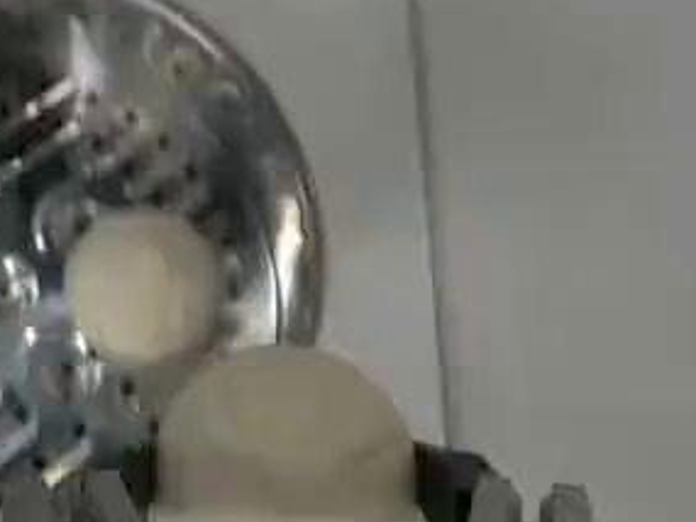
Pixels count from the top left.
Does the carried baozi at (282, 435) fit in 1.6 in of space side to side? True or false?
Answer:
false
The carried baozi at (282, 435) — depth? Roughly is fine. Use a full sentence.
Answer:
The carried baozi at (282, 435) is at a depth of 0.19 m.
